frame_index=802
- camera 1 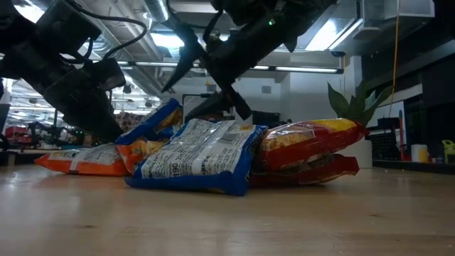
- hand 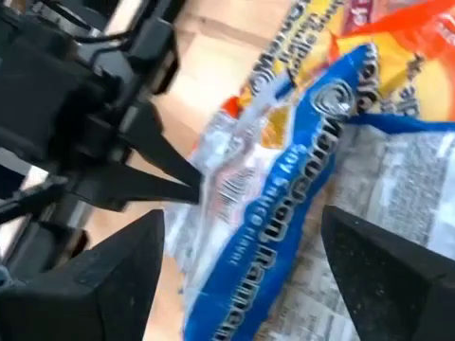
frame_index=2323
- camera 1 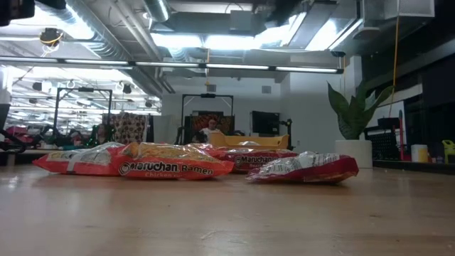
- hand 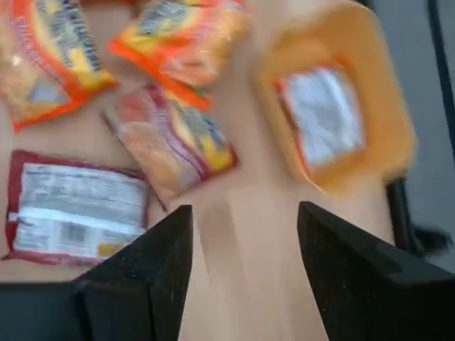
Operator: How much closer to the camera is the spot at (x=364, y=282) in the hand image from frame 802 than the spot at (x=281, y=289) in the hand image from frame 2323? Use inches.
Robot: 13.1 inches
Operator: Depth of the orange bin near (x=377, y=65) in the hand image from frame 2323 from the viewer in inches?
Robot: 14.7 inches
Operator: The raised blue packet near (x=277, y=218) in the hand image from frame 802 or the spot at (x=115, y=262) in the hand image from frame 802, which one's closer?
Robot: the spot at (x=115, y=262) in the hand image from frame 802
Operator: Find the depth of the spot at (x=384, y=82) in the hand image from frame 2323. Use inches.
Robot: 14.8 inches
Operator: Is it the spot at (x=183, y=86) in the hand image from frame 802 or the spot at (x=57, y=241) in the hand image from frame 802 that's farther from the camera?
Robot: the spot at (x=183, y=86) in the hand image from frame 802
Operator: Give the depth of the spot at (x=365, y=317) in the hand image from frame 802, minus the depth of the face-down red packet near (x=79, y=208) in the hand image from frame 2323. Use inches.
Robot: -8.9 inches
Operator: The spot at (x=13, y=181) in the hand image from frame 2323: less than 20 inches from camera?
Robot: yes
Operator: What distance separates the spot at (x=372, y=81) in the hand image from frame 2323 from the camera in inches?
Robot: 15.2 inches
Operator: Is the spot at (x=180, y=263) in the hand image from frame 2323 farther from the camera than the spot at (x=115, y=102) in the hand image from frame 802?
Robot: no
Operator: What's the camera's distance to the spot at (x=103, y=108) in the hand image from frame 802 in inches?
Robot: 7.4 inches
